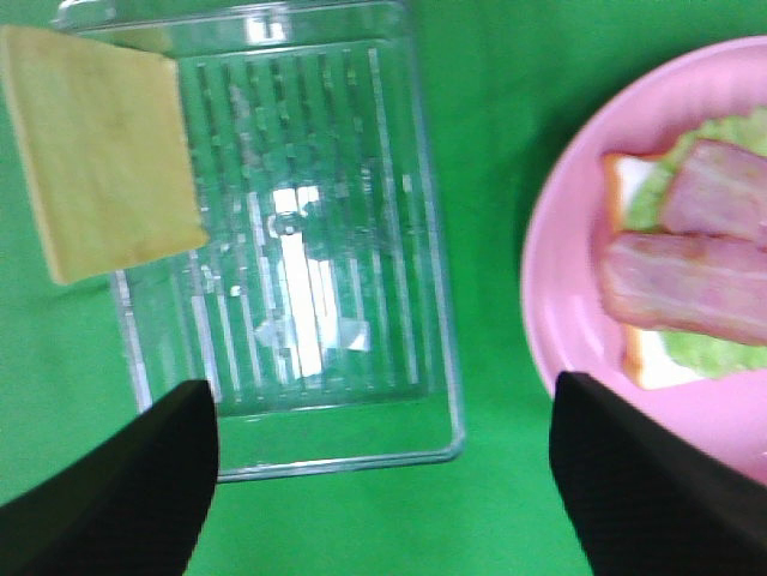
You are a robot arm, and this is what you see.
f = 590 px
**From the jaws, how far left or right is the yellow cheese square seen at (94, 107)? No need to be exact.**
Left: 11 cm.

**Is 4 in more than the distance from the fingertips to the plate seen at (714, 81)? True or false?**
False.

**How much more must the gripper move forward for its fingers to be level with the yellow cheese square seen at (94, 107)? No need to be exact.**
13 cm.

